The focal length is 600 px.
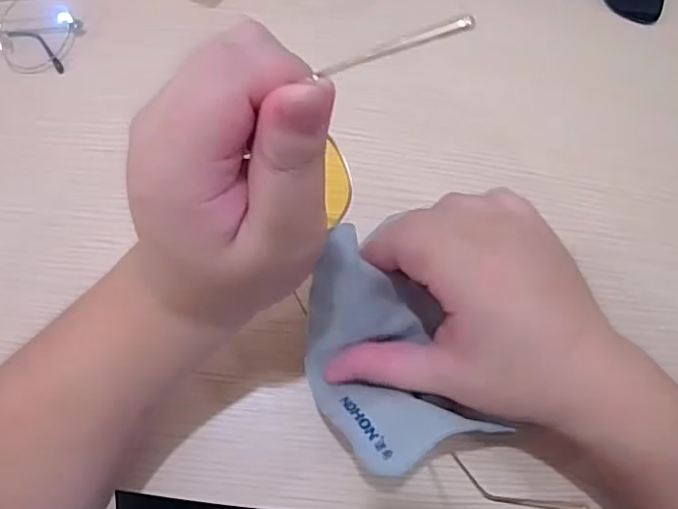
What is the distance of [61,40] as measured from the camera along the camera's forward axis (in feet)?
1.157

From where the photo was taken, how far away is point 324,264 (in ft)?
0.848

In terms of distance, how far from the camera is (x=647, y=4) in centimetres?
40.9

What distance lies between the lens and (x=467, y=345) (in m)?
0.239

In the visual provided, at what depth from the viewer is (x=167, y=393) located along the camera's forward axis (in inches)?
9.28

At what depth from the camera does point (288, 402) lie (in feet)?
1.024

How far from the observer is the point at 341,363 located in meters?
0.277

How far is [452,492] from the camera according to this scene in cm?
30.7
